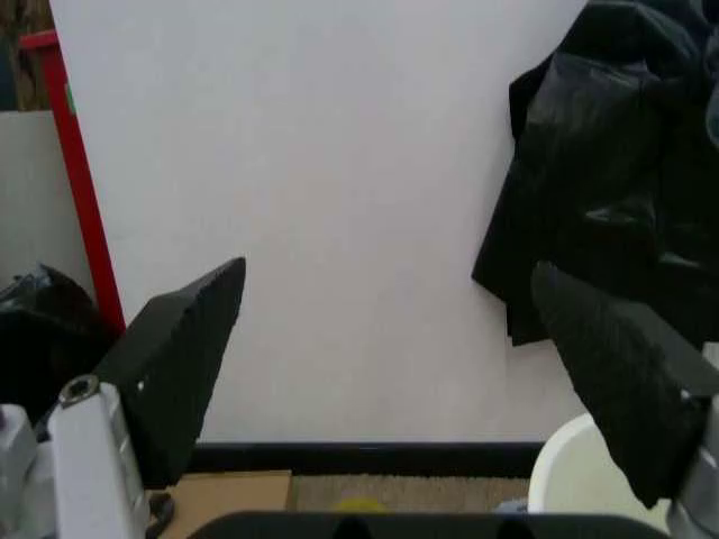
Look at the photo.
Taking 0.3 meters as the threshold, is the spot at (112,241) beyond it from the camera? yes
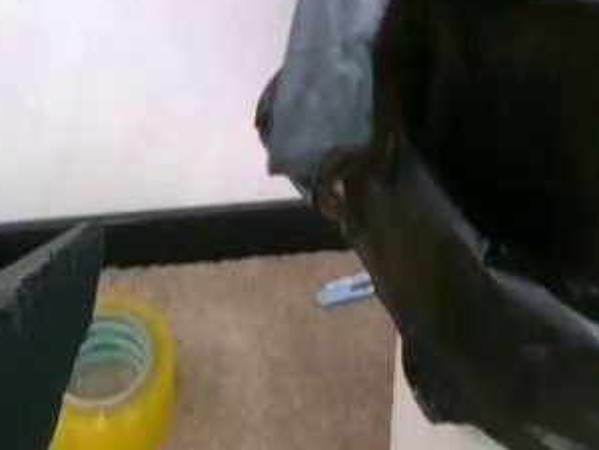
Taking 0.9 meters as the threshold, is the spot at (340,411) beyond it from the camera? no
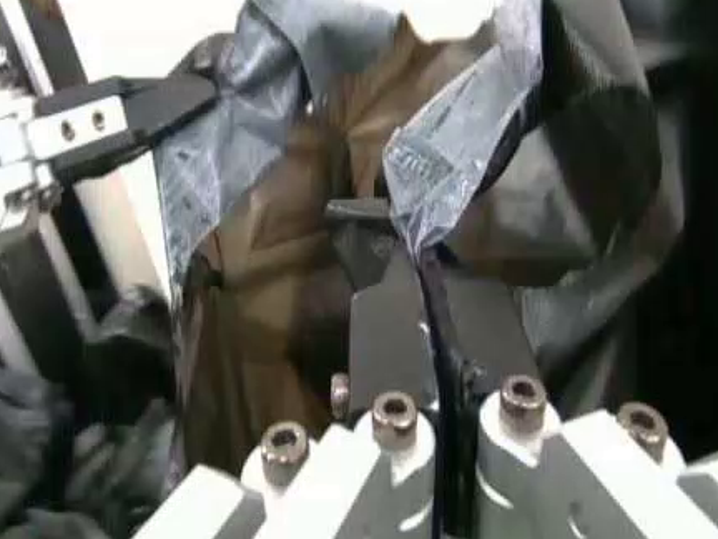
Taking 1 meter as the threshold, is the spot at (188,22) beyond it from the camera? no
